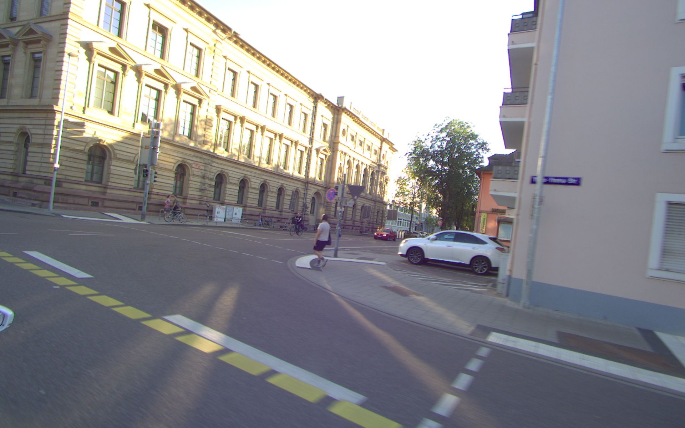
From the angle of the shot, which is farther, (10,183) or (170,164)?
(170,164)

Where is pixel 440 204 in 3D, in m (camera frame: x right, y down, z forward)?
(10.75, -2.01, 39.09)

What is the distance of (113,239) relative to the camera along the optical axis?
39.8 feet

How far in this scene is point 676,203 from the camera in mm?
7378

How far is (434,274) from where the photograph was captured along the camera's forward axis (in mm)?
13155

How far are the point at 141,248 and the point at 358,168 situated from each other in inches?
1860

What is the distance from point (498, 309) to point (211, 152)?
28973mm

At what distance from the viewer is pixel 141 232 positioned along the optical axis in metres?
15.7

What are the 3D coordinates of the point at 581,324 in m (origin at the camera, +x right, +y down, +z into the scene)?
(4.96, 2.03, 7.36)

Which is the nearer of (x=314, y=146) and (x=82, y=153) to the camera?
(x=82, y=153)

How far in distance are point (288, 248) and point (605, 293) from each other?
1331 centimetres

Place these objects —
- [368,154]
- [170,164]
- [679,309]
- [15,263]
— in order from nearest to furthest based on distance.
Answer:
1. [15,263]
2. [679,309]
3. [170,164]
4. [368,154]

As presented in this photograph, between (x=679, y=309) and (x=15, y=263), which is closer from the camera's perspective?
(x=15, y=263)

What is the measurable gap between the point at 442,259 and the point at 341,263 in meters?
4.52

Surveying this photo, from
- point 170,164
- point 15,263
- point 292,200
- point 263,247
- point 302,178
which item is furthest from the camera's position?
point 302,178

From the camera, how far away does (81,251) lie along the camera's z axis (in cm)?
891

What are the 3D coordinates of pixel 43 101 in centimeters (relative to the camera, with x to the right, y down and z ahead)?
(-1816, -712, 2129)

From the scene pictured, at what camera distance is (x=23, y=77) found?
22.2 meters

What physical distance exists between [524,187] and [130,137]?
83.2 ft

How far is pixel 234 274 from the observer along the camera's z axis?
341 inches

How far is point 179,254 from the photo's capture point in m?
10.8

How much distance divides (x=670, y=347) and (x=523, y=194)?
4.01m

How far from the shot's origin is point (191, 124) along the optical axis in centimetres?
2919
